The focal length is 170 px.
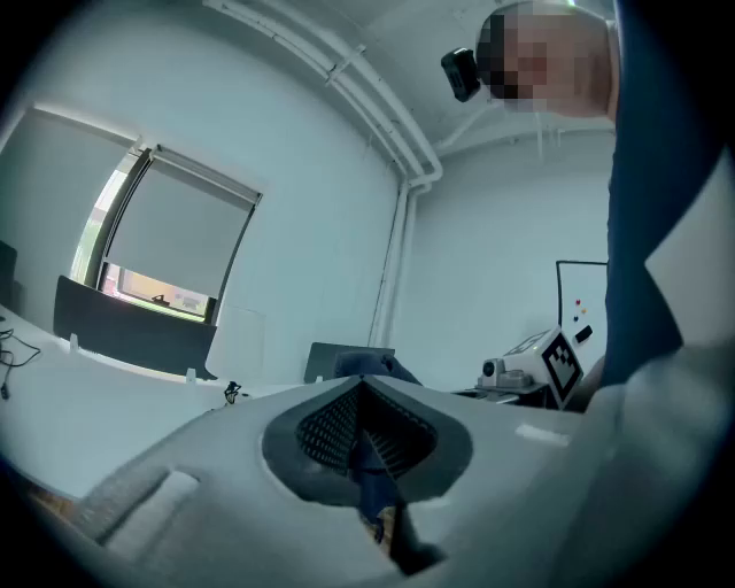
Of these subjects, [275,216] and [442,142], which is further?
[442,142]

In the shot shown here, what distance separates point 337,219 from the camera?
3.668 ft

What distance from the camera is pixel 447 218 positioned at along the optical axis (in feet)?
4.866

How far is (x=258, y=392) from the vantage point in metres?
0.682

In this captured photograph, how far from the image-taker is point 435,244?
149.8 cm

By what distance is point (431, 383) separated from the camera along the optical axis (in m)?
1.178

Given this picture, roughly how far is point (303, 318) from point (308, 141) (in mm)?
1158

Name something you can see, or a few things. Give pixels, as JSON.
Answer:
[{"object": "cloth", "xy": [370, 462]}]

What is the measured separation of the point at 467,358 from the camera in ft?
3.527

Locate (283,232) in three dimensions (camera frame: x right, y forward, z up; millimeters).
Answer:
(-458, 857, 327)

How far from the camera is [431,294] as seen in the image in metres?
1.395

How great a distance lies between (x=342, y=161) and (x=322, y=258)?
2.609 ft

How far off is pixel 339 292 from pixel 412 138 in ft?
5.370

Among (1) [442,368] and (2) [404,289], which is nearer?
(1) [442,368]

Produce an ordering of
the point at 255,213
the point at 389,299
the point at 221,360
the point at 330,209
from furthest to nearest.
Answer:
1. the point at 389,299
2. the point at 330,209
3. the point at 255,213
4. the point at 221,360

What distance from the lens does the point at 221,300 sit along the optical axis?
757 mm

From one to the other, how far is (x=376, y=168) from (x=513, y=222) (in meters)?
1.270

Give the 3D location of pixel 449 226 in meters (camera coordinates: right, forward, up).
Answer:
(0.752, 1.450, 0.608)
